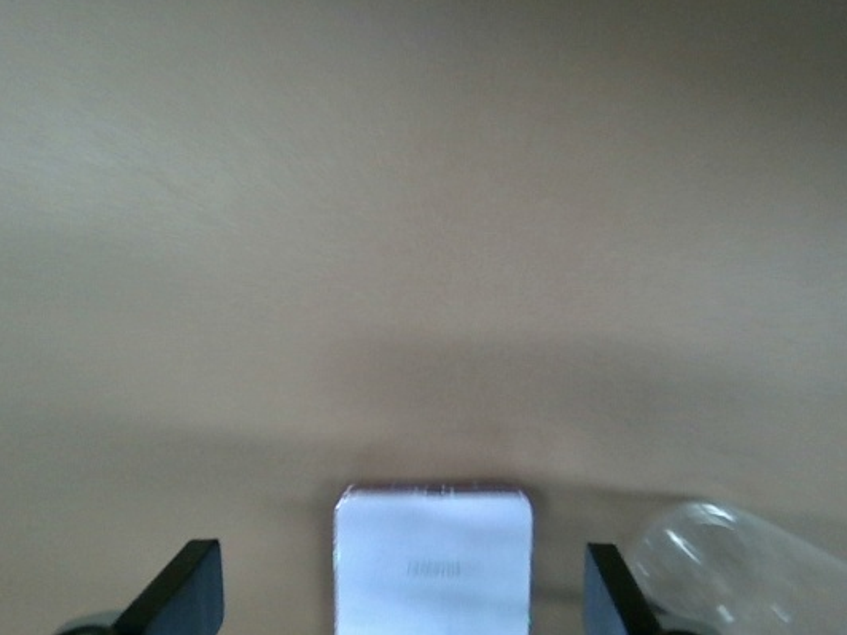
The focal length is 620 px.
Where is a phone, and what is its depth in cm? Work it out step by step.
Pixel: (435, 611)
Opposite edges: (335, 598), (530, 598)
Span in the image = 530 - 335 = 195 px
Actual span ≈ 7.6 cm
Distance from the camera = focal length * actual span / span in the image = 620 * 7.6 / 195 = 24.2 cm
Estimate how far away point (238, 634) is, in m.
0.247
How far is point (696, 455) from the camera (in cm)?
25.7
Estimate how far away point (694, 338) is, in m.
0.252
